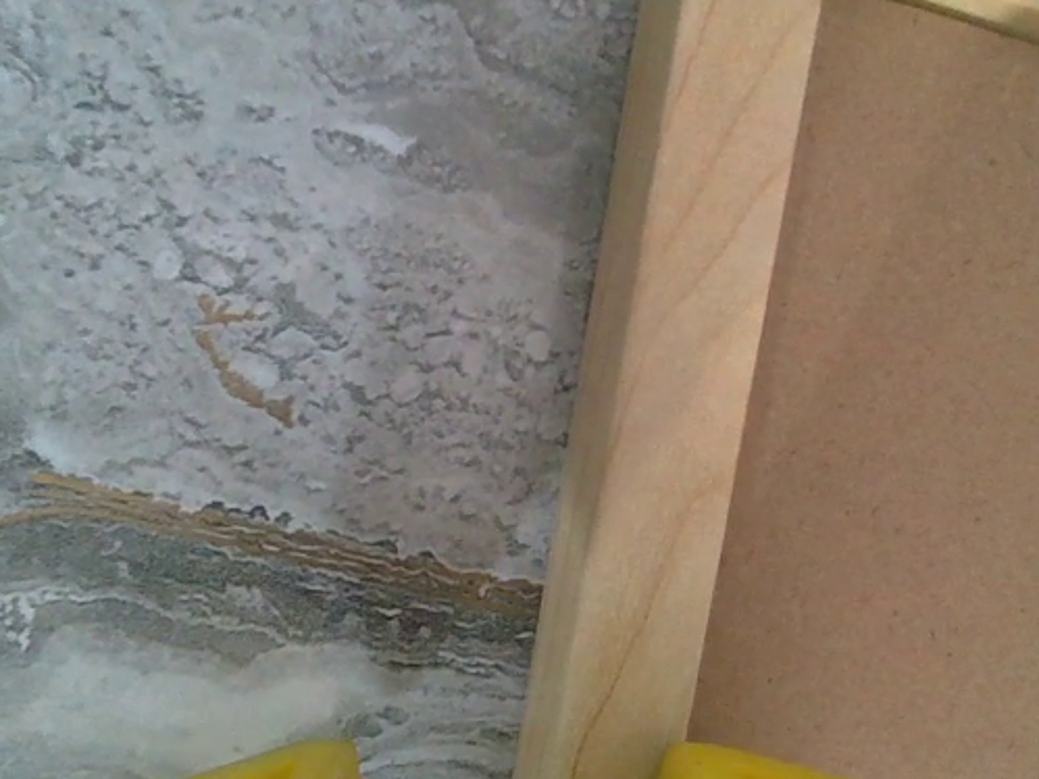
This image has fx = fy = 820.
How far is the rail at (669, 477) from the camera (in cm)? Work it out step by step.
Actual size ≈ 1.9 cm
Endpoints: (568, 459), (732, 489)
Size in pixels = √((732 - 568)² + (489 - 459)²) = 167 px
Distance = focal length · actual size / size in pixels = 820 · 1.9 / 167 = 9.3 cm
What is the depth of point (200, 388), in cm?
9.0
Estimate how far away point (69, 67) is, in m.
0.083
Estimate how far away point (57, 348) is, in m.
0.086
